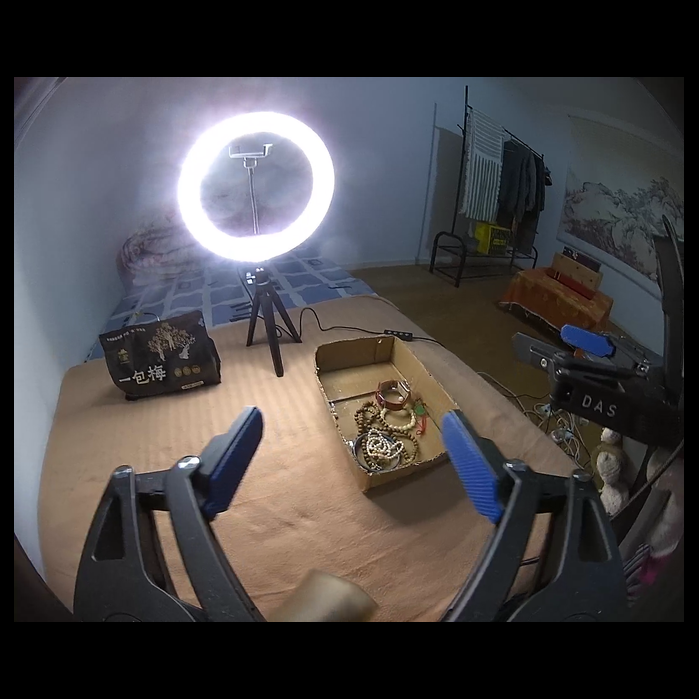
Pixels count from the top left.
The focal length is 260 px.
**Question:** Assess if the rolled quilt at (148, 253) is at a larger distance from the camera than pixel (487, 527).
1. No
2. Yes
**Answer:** 2.

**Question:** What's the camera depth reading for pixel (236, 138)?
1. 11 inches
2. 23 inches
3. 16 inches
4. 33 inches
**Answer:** 1.

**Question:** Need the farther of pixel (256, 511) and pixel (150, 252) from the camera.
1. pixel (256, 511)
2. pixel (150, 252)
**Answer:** 2.

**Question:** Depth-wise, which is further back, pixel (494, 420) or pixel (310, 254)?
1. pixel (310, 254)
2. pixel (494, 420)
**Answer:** 1.

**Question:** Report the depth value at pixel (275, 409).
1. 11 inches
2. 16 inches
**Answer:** 2.

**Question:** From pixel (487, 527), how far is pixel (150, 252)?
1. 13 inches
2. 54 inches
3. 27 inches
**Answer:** 2.

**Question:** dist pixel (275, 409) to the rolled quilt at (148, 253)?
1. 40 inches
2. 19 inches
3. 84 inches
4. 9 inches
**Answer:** 1.

